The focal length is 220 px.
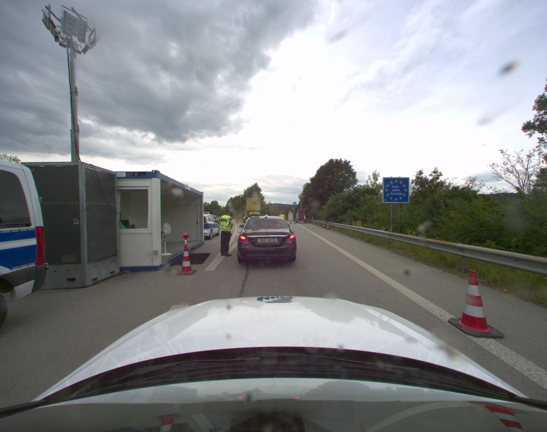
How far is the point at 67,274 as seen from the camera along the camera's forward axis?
4733 mm

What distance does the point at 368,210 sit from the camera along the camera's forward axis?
19140mm

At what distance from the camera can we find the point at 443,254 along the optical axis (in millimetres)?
6695

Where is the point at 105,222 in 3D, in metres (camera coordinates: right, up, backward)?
(-4.19, -0.16, -5.48)

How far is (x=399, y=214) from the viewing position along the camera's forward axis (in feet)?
47.7

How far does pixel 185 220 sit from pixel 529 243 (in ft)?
44.3

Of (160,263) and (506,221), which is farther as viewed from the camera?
(506,221)

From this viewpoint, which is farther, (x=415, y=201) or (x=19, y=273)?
(x=415, y=201)

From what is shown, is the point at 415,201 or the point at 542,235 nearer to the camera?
the point at 542,235

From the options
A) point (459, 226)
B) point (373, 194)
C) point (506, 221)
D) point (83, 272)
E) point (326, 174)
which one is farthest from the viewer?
point (326, 174)

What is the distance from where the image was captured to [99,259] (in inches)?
206

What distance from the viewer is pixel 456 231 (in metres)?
8.84

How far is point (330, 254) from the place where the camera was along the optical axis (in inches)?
326

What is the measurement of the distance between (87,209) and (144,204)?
223 inches

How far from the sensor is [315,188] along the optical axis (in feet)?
142

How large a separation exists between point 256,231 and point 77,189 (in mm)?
4199

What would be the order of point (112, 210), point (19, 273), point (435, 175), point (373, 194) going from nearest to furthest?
point (19, 273) < point (112, 210) < point (435, 175) < point (373, 194)

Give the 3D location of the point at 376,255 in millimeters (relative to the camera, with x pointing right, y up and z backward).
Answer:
(3720, -1410, -7972)

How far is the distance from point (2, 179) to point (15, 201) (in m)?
0.32

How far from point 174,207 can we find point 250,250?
7.59 m

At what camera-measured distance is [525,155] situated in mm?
9352

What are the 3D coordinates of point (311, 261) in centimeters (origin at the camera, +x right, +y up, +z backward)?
(123, -144, -715)

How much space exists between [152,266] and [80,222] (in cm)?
204
